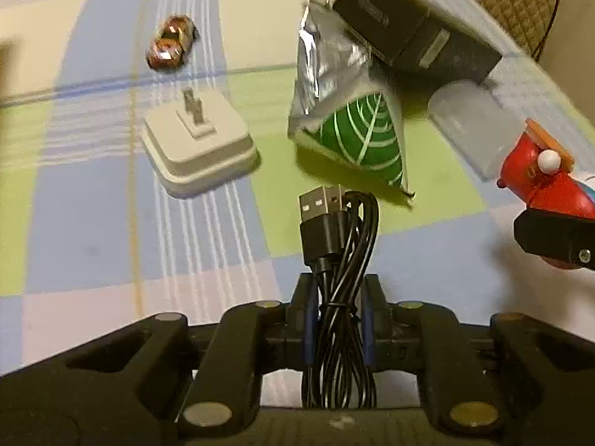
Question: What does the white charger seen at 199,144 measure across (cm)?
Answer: Around 6.2 cm.

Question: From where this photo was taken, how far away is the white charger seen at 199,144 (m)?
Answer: Around 0.261 m.

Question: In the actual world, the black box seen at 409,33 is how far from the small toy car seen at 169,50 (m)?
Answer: Around 0.188 m.

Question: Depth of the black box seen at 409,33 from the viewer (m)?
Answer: Around 0.285 m.

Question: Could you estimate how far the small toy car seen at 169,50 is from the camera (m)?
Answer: Around 0.336 m.

